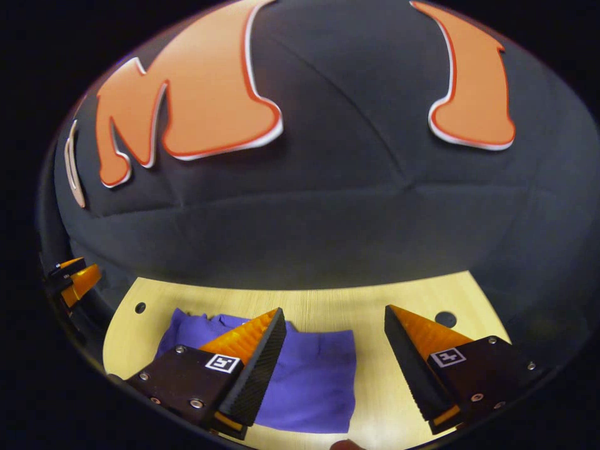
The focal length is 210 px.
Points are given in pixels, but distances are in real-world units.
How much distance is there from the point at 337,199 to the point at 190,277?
42.2 centimetres

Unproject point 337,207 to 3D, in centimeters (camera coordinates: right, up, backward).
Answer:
(4.7, 2.5, -24.5)

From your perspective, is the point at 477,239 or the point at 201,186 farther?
the point at 477,239

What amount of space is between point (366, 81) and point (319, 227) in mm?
213

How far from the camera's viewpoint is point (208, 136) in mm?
178

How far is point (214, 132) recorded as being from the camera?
0.573 feet

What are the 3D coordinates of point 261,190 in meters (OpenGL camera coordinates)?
(-0.047, 0.046, -0.234)

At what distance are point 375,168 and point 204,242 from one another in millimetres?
295

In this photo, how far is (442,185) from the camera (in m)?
0.201

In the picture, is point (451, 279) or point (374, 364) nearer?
point (374, 364)

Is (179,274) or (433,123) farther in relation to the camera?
(179,274)

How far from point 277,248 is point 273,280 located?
12.8 centimetres

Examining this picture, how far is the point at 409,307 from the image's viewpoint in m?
0.345

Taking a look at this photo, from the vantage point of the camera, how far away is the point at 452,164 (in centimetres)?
17.7

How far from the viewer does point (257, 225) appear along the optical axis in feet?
0.919

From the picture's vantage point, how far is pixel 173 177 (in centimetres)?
22.2

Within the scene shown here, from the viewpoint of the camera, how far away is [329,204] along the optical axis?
0.243 metres
